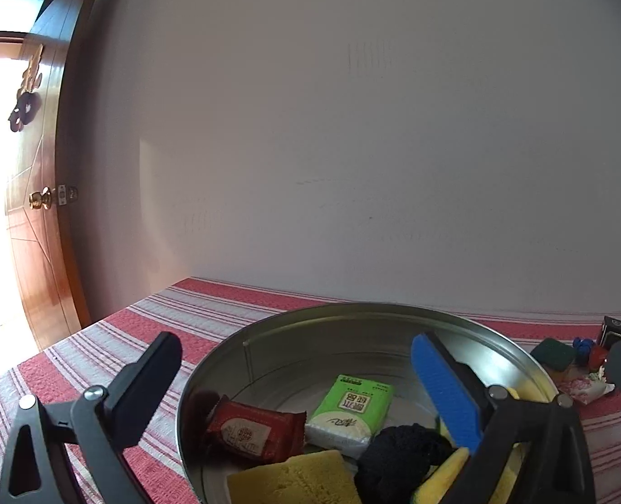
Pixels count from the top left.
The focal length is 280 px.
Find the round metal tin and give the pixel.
(349, 314)
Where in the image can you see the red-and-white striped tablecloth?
(77, 370)
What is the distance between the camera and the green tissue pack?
17.7 cm
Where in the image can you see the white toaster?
no white toaster in this image
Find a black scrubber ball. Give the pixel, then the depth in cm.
(399, 454), 12.5 cm
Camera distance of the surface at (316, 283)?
46.7 cm
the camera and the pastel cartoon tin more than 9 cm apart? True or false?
no pastel cartoon tin visible
